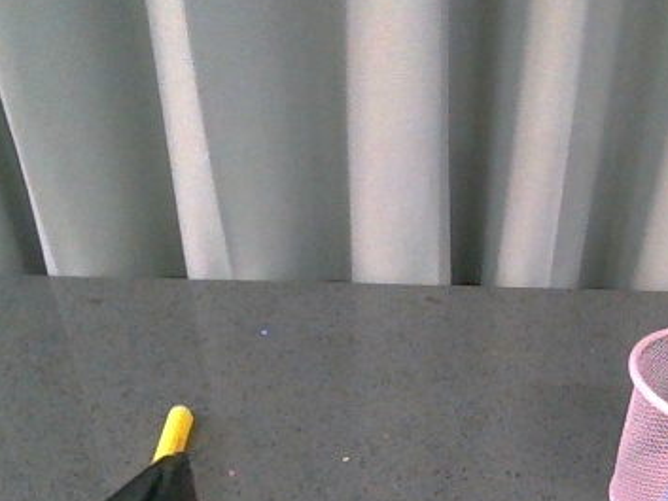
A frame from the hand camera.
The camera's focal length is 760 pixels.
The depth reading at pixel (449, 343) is 58.2 cm.
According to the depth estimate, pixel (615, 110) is 60.7 cm from the camera.
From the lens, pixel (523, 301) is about 64.0 cm away.
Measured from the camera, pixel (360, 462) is 45.9 cm away.
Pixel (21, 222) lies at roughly 70.8 cm from the camera.
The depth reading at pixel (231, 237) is 65.3 cm.
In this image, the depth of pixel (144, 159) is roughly 67.5 cm.
